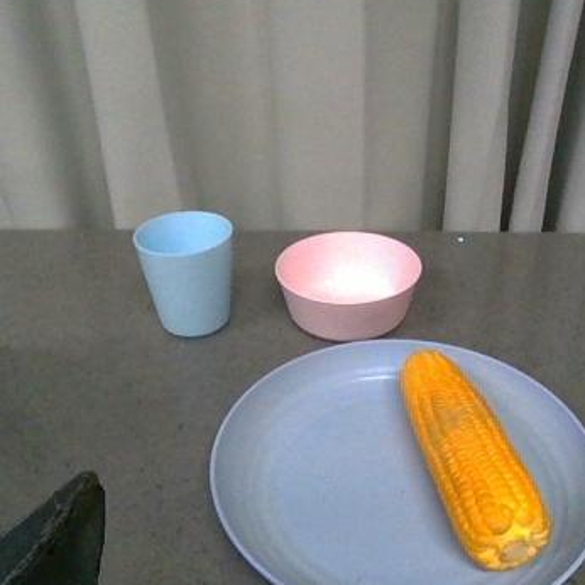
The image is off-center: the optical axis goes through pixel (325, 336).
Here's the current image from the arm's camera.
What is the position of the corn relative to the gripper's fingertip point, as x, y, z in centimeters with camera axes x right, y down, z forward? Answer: (7.6, 5.9, 23.9)
